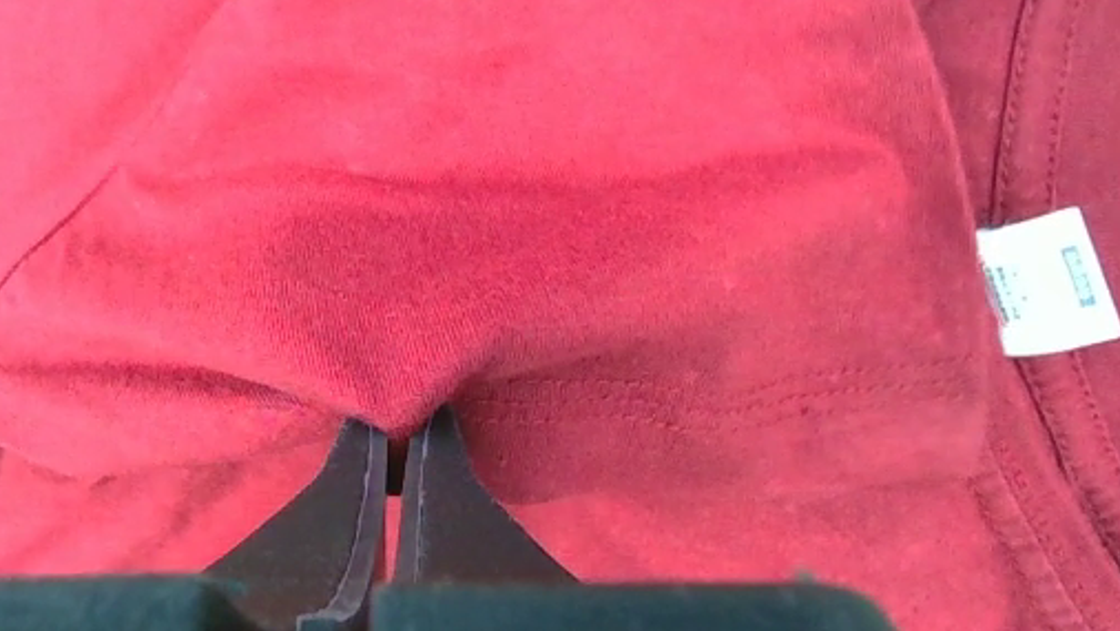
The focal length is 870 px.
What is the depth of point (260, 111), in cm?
16.5
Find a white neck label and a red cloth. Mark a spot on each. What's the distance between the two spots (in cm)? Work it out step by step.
White neck label: pixel (1048, 291), depth ≈ 16.2 cm
Red cloth: pixel (521, 102), depth ≈ 16.1 cm
Difference in the image plane ≈ 10.5 cm
Depth difference = 16.2 - 16.1 = 0.1 cm
Straight-line distance = √(difference in the image plane² + depth difference²) = √(10.5² + 0.1²) = 10.5 cm
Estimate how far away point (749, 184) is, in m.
0.151
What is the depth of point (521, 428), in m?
0.165
